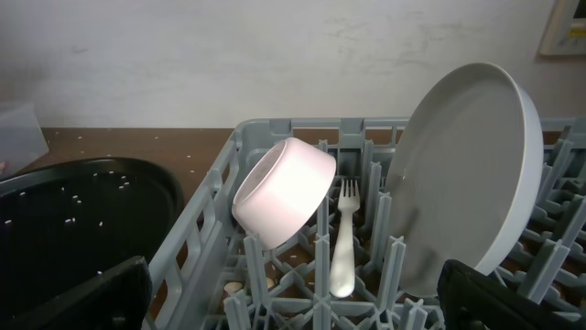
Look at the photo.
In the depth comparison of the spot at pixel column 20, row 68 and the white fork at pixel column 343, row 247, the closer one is the white fork at pixel column 343, row 247.
